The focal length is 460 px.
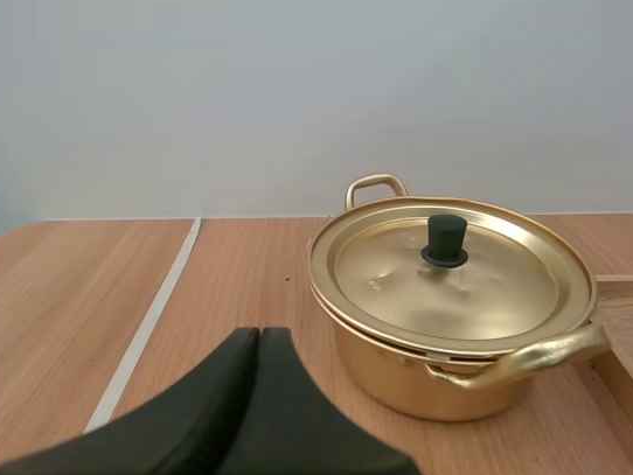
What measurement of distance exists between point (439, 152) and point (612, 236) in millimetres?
187

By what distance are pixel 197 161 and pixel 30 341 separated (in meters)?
0.23

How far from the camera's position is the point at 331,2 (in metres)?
0.39

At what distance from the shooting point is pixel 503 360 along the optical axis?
20.5 centimetres

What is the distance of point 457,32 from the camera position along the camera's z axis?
0.40 meters

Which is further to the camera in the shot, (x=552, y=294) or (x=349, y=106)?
(x=349, y=106)

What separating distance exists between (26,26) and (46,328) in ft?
0.90

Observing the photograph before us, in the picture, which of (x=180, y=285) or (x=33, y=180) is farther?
(x=33, y=180)

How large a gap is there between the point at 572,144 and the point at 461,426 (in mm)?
322

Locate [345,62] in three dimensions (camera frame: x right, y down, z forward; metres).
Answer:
(0.026, -0.161, 0.416)

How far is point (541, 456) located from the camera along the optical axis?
247 millimetres

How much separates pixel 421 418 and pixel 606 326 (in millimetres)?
159

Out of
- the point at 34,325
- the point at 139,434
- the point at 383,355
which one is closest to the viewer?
the point at 139,434

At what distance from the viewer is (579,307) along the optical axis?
9.49 inches

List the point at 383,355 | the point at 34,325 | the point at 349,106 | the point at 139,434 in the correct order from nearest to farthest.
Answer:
the point at 139,434, the point at 383,355, the point at 34,325, the point at 349,106

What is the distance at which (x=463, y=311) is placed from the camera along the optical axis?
243mm

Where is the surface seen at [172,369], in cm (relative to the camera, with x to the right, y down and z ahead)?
(-10.0, 9.1, 31.2)

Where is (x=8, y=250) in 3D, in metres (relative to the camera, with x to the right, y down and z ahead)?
(-0.317, 0.013, 0.459)

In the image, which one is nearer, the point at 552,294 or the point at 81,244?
the point at 552,294

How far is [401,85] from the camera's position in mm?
426

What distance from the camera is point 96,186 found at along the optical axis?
49.0 cm

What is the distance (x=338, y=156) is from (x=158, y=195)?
0.20m

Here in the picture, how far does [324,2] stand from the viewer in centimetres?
39.0
